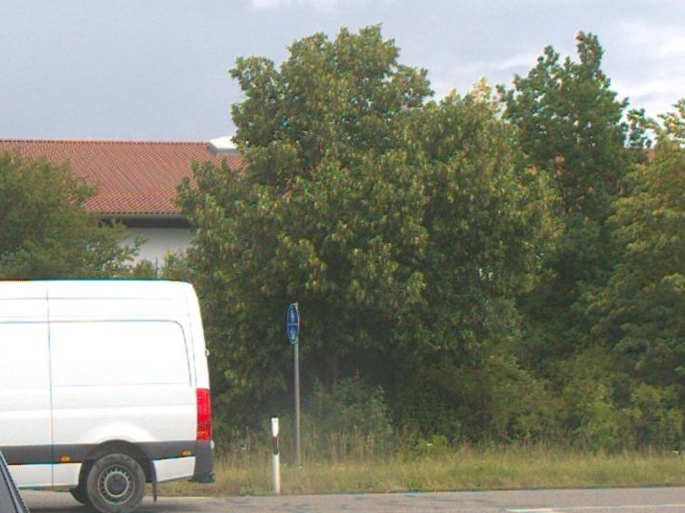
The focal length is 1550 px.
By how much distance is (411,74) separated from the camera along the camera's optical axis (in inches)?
1286

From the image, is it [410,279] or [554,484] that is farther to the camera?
[410,279]

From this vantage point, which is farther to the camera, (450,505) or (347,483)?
(347,483)

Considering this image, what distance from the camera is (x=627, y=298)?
37876 millimetres

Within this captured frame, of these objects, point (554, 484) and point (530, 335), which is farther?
point (530, 335)

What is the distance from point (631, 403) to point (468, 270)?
5245 mm

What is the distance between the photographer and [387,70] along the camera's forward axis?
3227 cm

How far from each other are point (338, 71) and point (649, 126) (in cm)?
724

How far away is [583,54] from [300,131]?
12.9 metres

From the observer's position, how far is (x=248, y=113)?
3241 centimetres

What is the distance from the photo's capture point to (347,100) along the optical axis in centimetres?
3155

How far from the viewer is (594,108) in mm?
39314

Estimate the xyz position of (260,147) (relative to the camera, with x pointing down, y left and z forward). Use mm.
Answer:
(-2190, 1755, 32918)

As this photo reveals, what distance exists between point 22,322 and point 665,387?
1780cm

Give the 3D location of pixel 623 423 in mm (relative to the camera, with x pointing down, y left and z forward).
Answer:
(3222, -5587, 31888)

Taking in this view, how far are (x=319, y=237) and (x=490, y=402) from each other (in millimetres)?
7184

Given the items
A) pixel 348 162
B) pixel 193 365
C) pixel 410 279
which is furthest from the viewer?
pixel 348 162

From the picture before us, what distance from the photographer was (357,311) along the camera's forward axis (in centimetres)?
3041

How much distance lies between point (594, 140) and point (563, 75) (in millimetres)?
3789

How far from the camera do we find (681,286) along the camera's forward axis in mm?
36625

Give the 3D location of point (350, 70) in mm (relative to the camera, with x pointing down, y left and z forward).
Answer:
(-3592, -136, 31826)

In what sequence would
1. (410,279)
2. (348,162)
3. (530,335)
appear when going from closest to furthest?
(410,279) → (348,162) → (530,335)

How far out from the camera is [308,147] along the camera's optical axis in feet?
103
